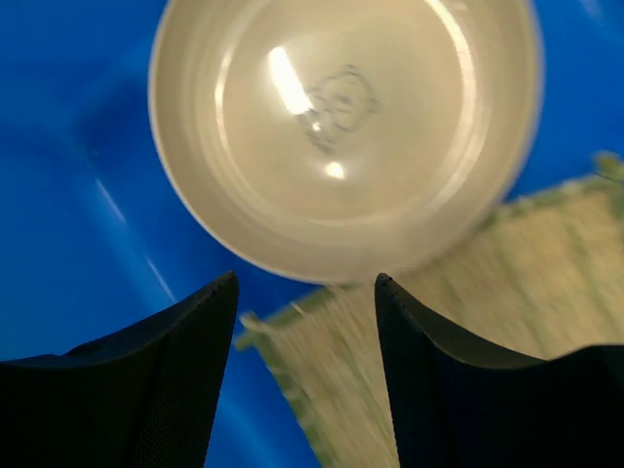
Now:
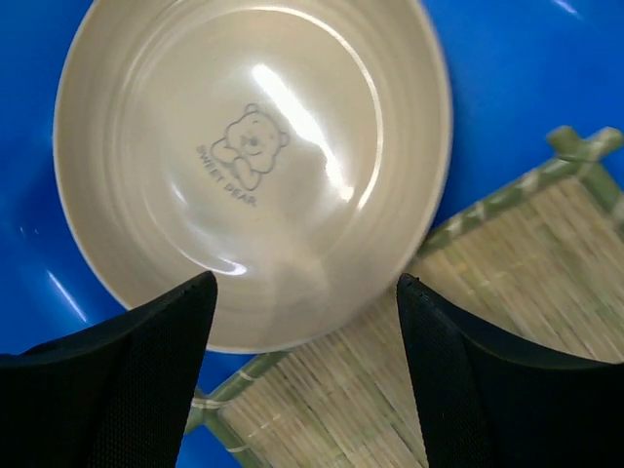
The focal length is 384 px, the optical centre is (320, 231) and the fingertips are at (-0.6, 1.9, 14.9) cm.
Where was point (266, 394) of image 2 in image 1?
[312, 329]
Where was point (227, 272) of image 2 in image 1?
[291, 208]
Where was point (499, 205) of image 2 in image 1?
[544, 204]
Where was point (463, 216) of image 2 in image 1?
[514, 207]
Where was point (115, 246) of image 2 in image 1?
[190, 167]
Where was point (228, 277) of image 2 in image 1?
[292, 212]
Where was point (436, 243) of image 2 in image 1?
[488, 223]
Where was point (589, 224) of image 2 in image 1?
[607, 232]
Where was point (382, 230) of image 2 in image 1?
[449, 197]
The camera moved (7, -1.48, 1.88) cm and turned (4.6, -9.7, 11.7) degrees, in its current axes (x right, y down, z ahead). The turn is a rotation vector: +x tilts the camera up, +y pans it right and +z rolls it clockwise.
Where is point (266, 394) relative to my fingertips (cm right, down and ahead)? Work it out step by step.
Same point in image 1: (312, 329)
Lens distortion: small
With the camera's turn undone = (312, 329) rotated by (-4.6, 9.7, -11.7) degrees = (402, 357)
Shift in x = 402 - 266 = 136 px
Pixels from centre = 402 - 320 = 82 px
Depth = (focal length * move right - pixels from centre * move ahead) / shift = (384 * 7 - 82 * 1.88) / 136 = (2688 - 154.16) / 136 = 2533.84 / 136 = 18.6 cm
Right of the camera = (x - centre x) * depth / focal length = (266 - 320) * 18.6 / 384 = -2.6 cm
Down from the camera = (y - centre y) * depth / focal length = (394 - 231) * 18.6 / 384 = 7.9 cm
Offset = (right, down, depth) - fingertips = (-2.6, 7.9, 18.6) - (-0.6, 1.9, 14.9) = (-2.0, 6.0, 3.7) cm
Is that point where the fingertips would close? no
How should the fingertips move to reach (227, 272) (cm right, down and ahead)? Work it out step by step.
Same point in image 1: (291, 208)
Lens distortion: small
With the camera's turn undone = (291, 208) rotated by (-4.6, 9.7, -11.7) degrees = (355, 238)
Shift in x = 355 - 227 = 128 px
Pixels from centre = 355 - 320 = 35 px
Depth = (focal length * move right - pixels from centre * move ahead) / shift = (384 * 7 - 35 * 1.88) / 128 = (2688 - 65.8) / 128 = 2622.2 / 128 = 20.5 cm
Right of the camera = (x - centre x) * depth / focal length = (227 - 320) * 20.5 / 384 = -5.0 cm
Down from the camera = (y - centre y) * depth / focal length = (272 - 231) * 20.5 / 384 = 2.2 cm
Offset = (right, down, depth) - fingertips = (-5.0, 2.2, 20.5) - (-0.6, 1.9, 14.9) = (-4.4, 0.3, 5.6) cm
Is that point where the fingertips would close? no
